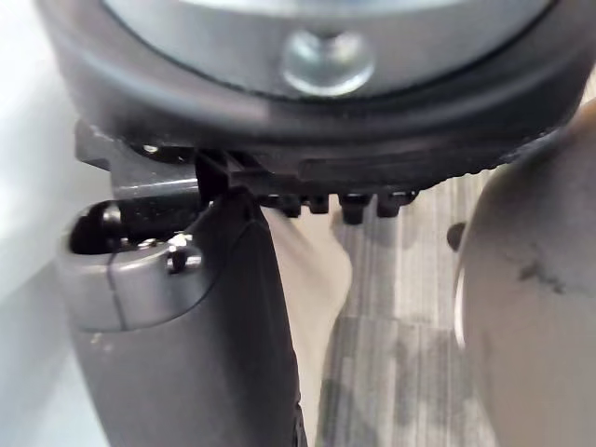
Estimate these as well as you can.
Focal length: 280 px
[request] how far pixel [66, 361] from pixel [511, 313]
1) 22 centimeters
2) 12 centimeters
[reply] 1
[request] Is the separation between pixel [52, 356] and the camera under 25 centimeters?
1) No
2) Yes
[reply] 2
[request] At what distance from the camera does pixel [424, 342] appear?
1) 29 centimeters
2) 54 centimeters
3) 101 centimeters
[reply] 2
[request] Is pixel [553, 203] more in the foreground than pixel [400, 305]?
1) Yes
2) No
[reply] 1
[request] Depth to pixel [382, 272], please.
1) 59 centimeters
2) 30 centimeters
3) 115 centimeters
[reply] 1
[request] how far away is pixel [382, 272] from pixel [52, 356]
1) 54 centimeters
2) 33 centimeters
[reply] 1
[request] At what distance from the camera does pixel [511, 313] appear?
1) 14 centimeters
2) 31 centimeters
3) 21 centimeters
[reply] 1
